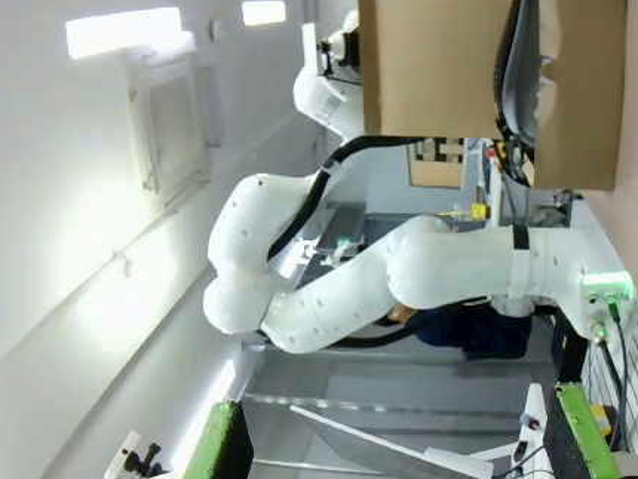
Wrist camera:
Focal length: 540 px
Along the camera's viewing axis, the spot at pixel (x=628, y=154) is 44.5 cm out.
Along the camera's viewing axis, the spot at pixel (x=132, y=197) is 275.0 cm out.
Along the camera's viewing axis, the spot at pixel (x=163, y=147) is 304.3 cm out.
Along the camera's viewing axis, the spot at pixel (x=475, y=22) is 66.1 cm out.
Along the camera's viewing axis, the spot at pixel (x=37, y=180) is 205.3 cm out.
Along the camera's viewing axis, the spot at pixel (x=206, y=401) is 341.8 cm out.
